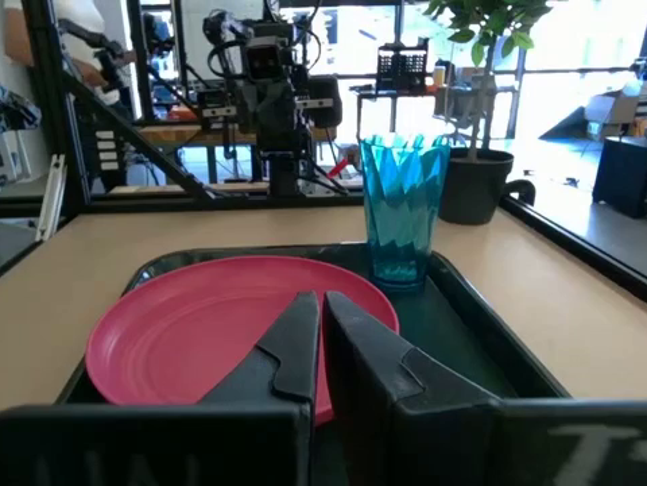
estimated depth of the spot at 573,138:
217 inches
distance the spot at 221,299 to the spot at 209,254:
5 inches
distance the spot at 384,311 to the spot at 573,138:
239 inches
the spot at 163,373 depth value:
13 inches
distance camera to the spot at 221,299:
17 inches
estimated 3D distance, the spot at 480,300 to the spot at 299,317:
15 inches
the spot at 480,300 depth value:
17 inches
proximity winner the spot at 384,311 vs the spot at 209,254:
the spot at 384,311
